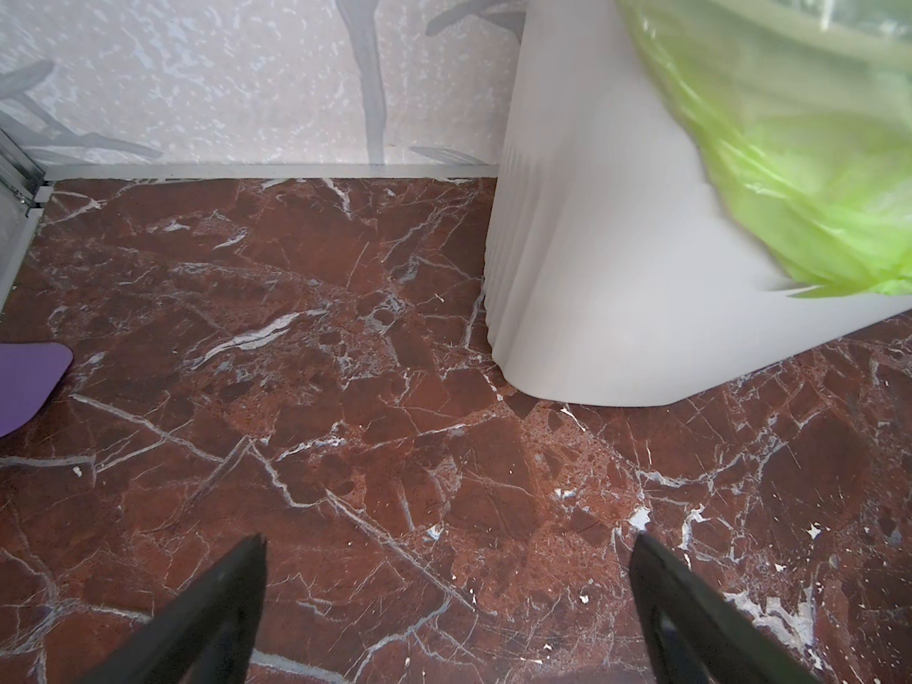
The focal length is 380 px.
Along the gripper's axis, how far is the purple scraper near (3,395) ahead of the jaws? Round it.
19 centimetres

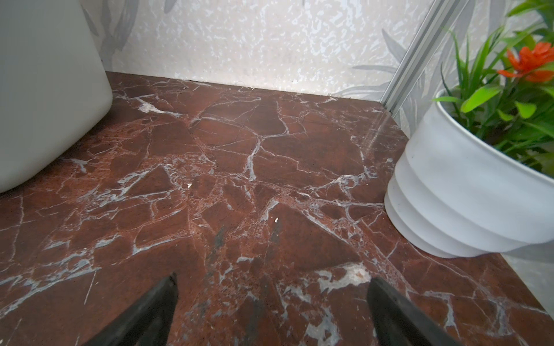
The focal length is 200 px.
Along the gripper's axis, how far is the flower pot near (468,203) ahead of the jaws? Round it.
5 centimetres

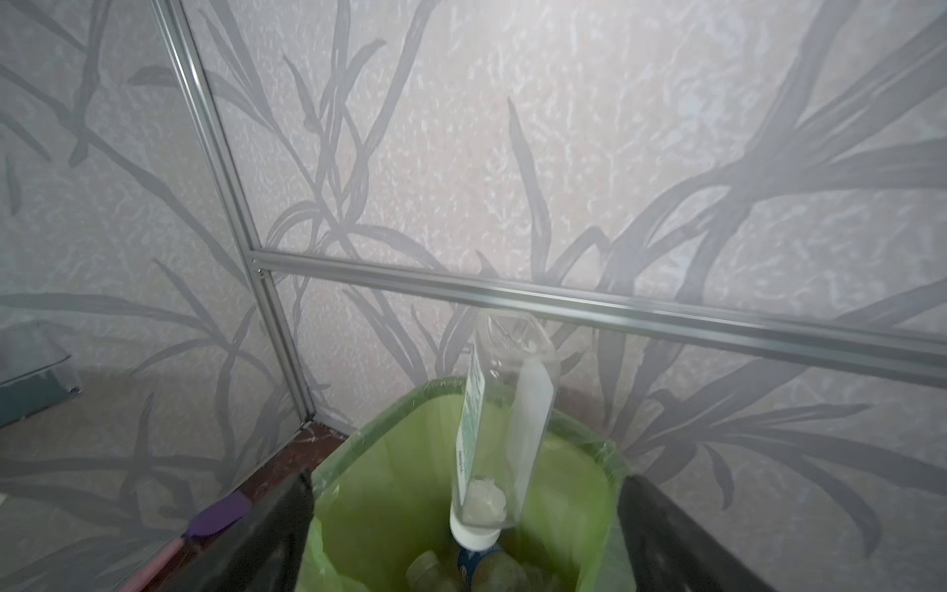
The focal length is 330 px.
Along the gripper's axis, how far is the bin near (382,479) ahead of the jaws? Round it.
18 centimetres

